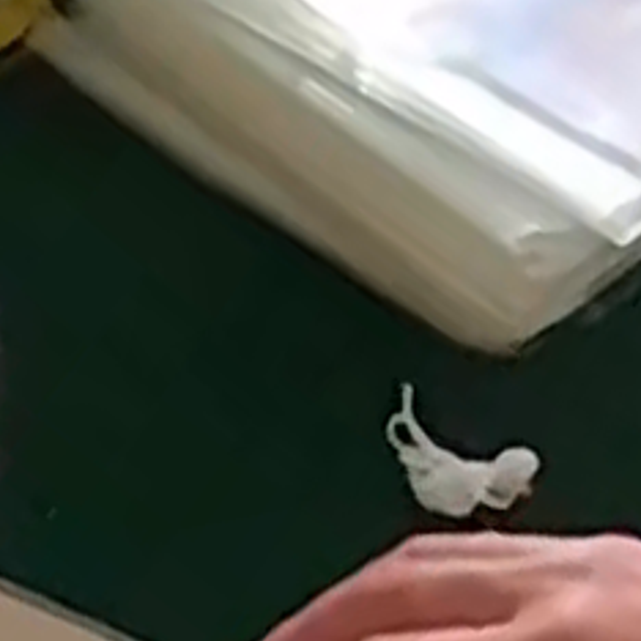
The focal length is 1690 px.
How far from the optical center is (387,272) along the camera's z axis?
521mm

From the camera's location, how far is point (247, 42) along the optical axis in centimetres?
54.4

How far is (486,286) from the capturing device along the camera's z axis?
498 mm

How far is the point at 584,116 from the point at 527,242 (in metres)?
0.06

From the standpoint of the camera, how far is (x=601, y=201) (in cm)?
50.6

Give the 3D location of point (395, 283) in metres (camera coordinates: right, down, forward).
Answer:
(0.023, -0.011, 0.520)

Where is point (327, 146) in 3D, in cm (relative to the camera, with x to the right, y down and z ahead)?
(0.2, -5.4, 52.6)

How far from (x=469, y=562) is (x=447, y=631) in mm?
25

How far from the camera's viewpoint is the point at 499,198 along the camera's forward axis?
0.50 m

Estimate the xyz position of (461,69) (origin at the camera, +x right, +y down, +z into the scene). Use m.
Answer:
(0.045, -0.081, 0.541)

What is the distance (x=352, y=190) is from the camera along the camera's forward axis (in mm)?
521

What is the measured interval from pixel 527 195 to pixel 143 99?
0.14m

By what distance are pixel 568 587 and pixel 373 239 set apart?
0.568ft

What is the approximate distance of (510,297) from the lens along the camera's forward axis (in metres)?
0.50

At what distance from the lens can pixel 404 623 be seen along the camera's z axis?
0.38 m

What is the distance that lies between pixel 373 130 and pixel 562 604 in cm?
19.5

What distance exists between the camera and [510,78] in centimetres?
53.9
